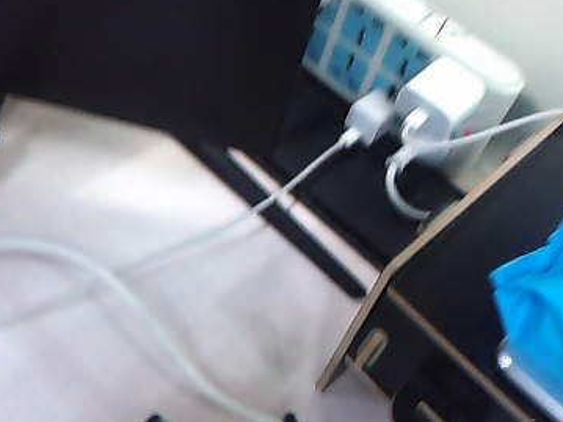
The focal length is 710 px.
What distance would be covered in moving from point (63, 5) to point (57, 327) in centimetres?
17.3

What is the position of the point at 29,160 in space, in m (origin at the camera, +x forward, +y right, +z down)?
(0.463, -0.163, -0.033)

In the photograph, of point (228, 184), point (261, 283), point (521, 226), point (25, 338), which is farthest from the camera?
point (228, 184)

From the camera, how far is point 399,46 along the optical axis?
510mm

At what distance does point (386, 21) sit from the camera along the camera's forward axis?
0.506m

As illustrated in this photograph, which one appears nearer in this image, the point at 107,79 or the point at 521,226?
the point at 521,226

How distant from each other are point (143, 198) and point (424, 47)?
0.725 ft

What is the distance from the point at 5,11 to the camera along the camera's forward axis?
0.379 metres

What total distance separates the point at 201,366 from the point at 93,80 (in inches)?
6.85

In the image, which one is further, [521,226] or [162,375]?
[162,375]

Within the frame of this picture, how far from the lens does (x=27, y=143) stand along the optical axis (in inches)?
18.57

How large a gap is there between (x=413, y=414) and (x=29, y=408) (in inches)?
7.45

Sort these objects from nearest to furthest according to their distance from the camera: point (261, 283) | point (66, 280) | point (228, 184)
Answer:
1. point (66, 280)
2. point (261, 283)
3. point (228, 184)

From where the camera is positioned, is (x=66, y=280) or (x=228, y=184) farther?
(x=228, y=184)

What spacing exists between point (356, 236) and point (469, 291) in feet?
0.517

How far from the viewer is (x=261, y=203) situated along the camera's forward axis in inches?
18.87

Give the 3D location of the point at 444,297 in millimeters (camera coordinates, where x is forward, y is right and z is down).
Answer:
(329, 75, 39)

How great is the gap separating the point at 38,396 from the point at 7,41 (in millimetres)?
191

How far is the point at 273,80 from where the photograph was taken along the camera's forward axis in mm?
393

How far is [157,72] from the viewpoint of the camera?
0.399 m

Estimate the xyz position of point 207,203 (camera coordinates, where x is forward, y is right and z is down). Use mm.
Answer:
(476, -49, -5)

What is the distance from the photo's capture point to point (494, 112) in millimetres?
489

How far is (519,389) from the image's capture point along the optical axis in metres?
0.309
